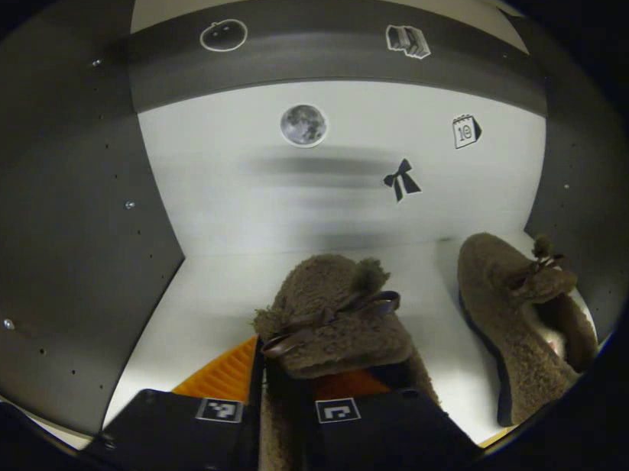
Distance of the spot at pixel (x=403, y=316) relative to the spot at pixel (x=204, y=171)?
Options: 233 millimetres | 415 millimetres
233 millimetres
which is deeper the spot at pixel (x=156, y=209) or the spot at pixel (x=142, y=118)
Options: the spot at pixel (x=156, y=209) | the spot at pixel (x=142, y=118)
the spot at pixel (x=156, y=209)
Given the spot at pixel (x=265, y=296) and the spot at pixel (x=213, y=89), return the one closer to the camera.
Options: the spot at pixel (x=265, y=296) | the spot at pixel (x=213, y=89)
the spot at pixel (x=213, y=89)
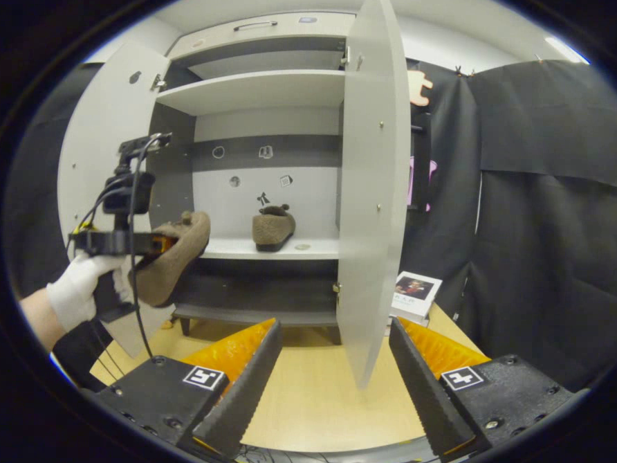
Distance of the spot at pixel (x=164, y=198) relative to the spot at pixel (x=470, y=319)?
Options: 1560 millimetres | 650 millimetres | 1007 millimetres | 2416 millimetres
1560 millimetres
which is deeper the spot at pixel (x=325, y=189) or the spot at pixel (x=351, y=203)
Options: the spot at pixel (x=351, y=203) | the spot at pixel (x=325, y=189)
the spot at pixel (x=325, y=189)
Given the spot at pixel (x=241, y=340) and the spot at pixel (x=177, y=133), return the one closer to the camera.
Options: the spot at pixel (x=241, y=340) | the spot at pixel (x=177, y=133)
the spot at pixel (x=241, y=340)
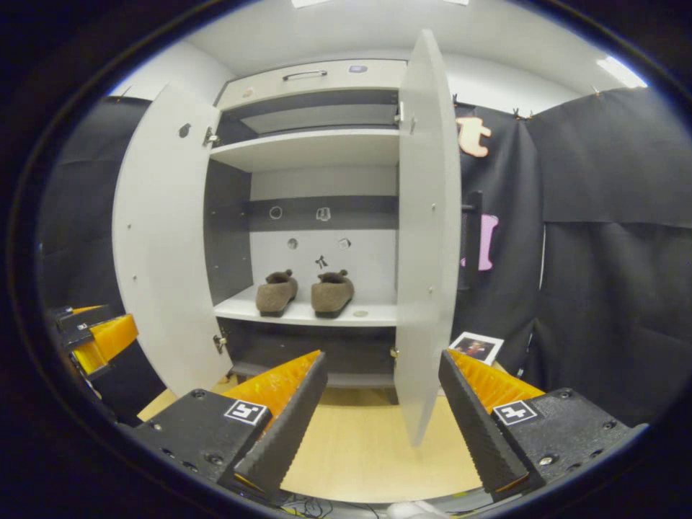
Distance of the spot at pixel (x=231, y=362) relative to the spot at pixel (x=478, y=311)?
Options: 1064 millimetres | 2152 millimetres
1064 millimetres
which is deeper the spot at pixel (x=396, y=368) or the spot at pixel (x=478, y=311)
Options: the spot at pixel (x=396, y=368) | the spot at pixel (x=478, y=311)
the spot at pixel (x=478, y=311)
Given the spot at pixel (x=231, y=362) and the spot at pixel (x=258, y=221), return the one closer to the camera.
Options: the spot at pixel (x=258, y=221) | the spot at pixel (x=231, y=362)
the spot at pixel (x=231, y=362)
